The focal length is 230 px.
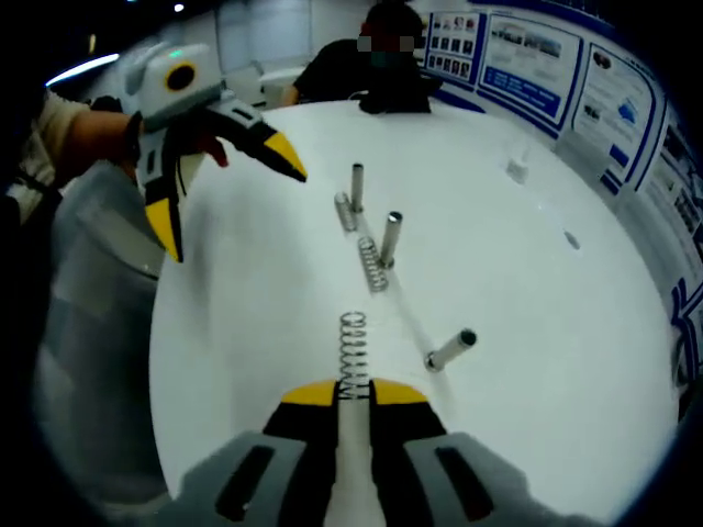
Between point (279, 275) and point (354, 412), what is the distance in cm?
13.3

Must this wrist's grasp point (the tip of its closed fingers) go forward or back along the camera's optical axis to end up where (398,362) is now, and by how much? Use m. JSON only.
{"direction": "forward", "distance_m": 0.036}

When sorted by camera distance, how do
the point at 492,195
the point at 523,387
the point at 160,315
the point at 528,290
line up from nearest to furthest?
1. the point at 523,387
2. the point at 160,315
3. the point at 528,290
4. the point at 492,195

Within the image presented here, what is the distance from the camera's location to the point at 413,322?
18.1 cm

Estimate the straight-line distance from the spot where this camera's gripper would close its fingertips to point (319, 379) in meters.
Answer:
0.043

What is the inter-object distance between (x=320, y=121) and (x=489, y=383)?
57.6 centimetres

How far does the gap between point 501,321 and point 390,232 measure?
0.439 feet

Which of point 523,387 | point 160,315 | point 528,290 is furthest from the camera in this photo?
point 528,290

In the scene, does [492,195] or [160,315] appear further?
[492,195]

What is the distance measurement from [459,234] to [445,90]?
11.000ft

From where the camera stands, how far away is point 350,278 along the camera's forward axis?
0.204 m

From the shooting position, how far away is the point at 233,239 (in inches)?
8.96

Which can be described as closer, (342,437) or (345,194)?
(342,437)

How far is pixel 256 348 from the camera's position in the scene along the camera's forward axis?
0.162 metres

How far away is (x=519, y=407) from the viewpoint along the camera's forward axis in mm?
133

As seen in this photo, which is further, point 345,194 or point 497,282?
point 345,194

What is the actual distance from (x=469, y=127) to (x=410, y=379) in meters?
0.690

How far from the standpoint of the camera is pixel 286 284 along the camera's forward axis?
0.198 meters

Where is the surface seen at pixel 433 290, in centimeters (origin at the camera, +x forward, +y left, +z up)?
(20.0, -7.0, -1.7)

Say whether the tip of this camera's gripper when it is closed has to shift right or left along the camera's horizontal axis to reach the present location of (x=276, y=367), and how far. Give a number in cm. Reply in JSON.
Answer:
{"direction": "left", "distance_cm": 6.3}

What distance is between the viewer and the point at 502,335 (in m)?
0.173

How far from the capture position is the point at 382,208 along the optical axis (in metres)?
0.264

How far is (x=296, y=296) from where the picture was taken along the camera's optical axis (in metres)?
0.191

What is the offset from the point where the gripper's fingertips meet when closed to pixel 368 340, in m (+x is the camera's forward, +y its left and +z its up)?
(0.046, -0.006, 0.008)

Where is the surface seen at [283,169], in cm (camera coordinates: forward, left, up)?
(16.8, 5.8, 8.2)

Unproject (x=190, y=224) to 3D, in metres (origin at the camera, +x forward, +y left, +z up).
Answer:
(0.243, 0.217, 0.061)

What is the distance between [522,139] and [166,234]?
3.217ft
